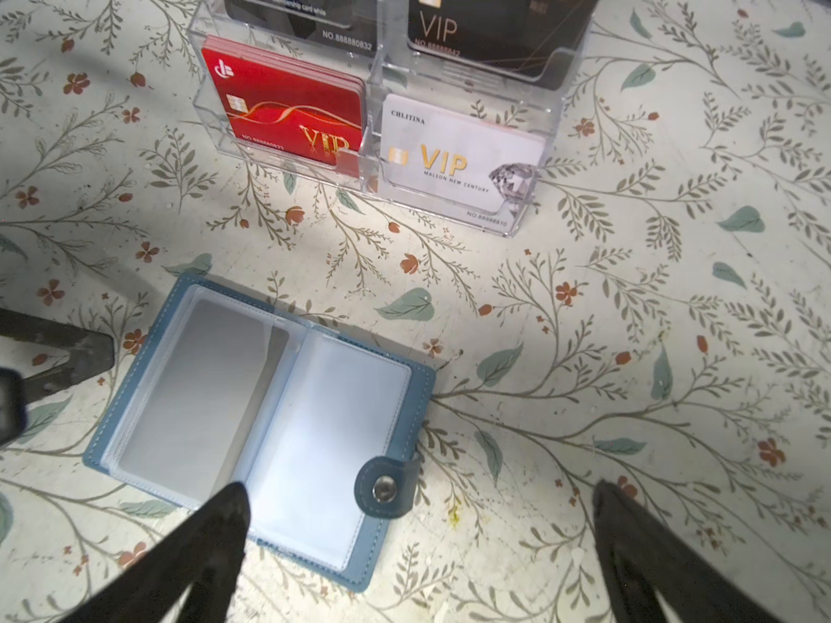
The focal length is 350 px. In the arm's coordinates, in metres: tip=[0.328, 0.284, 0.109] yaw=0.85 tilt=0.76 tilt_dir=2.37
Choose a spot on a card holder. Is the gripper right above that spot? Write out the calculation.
Card holder: pixel (253, 398)
Where the gripper would land: (413, 465)
Error right in the picture ~ -0.082 m
Error up in the picture ~ 0.029 m
Picture right, in the arm's axes = (cos(yaw), sin(yaw)) = (cos(0.85), sin(0.85)) = (0.660, 0.751)
Picture up, in the arm's axes = (-sin(yaw), cos(yaw)) = (-0.751, 0.660)
Move = error right * picture right + error up * picture up = -0.082 * (0.660, 0.751) + 0.029 * (-0.751, 0.660) = (-0.076, -0.042) m
New position = tip + move = (0.328, 0.284) + (-0.076, -0.042) = (0.252, 0.242) m
Distance to move = sqrt((-0.076)**2 + (-0.042)**2) = 0.087 m
Lined up (within 0.02 m)? 0.087 >= 0.02, so no
